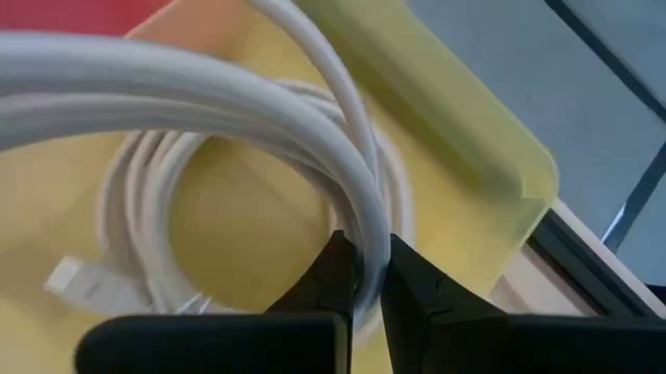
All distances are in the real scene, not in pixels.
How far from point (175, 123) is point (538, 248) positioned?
241 millimetres

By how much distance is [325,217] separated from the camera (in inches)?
8.07

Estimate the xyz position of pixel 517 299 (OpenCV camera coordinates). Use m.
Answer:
(0.122, 0.074, 0.224)

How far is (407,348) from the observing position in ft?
0.227

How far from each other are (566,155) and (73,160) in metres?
1.428

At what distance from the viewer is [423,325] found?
6.0 centimetres

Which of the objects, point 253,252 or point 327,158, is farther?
point 253,252

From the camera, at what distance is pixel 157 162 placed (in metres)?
0.157

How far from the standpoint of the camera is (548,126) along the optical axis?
121.5 centimetres

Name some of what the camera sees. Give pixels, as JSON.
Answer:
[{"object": "beige cable coil", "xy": [207, 104]}]

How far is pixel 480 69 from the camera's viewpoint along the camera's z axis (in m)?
1.196

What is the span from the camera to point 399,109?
21.4cm

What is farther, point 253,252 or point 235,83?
point 253,252

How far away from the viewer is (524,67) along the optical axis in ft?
4.062

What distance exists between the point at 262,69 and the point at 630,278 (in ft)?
0.925

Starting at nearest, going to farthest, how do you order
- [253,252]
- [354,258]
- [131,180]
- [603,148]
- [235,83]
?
[235,83], [354,258], [131,180], [253,252], [603,148]

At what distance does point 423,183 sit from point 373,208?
0.473 ft

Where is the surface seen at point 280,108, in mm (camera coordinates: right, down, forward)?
(-11, -16, 68)
